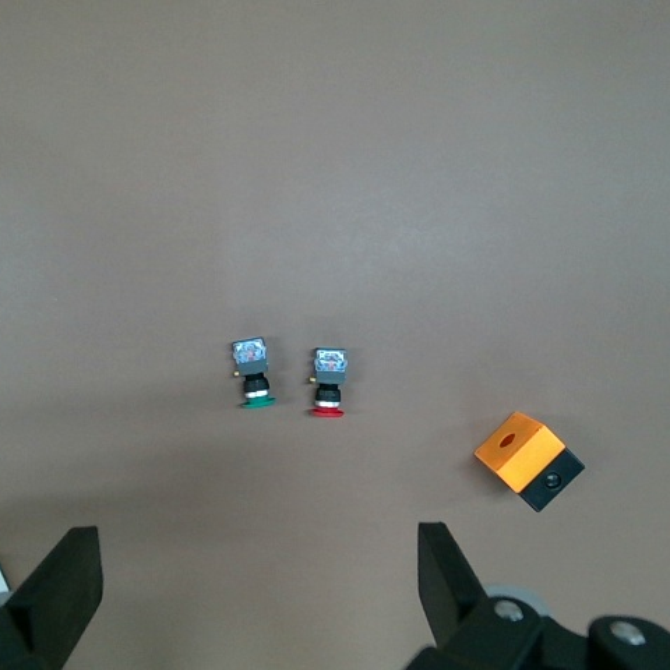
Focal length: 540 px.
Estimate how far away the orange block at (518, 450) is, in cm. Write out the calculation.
Actual span ≈ 7.1 cm
Edge pixels: (497, 472), (544, 425)
Span in pixels = sqrt((544 - 497)^2 + (472 - 425)^2) = 66 px
Depth = focal length * actual span / span in pixels = 540 * 7.1 / 66 = 58.1 cm
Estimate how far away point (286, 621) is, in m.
0.663
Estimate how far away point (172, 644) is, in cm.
66.4
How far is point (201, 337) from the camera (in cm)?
63.2
